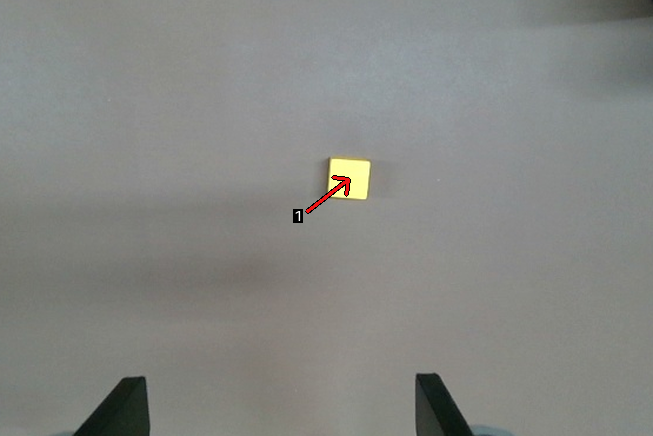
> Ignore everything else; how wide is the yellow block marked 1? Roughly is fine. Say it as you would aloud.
Six centimetres
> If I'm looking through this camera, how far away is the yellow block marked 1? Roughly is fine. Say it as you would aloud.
Fifty-eight centimetres
